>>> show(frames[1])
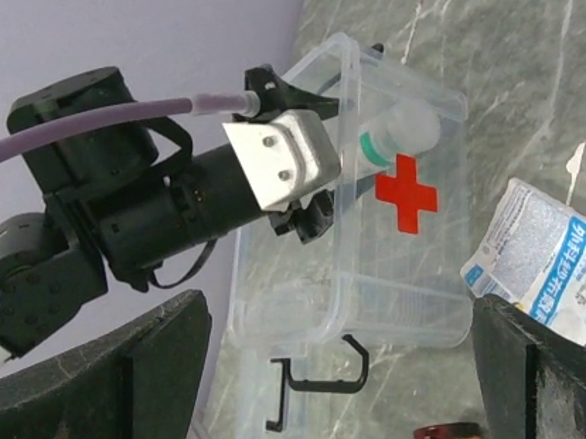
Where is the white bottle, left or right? right
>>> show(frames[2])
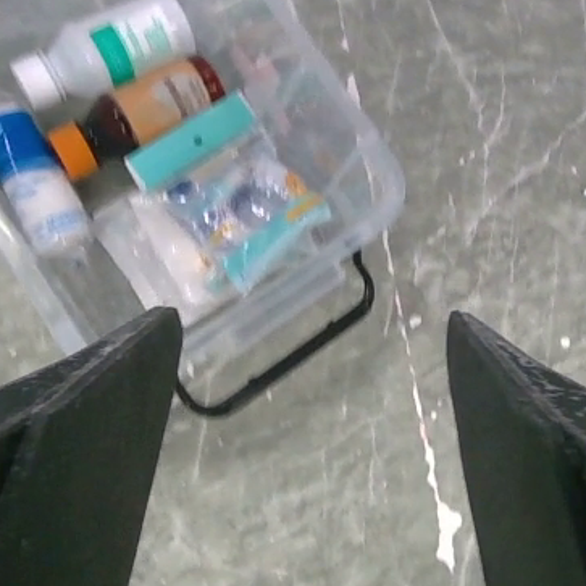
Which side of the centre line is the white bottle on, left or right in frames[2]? left
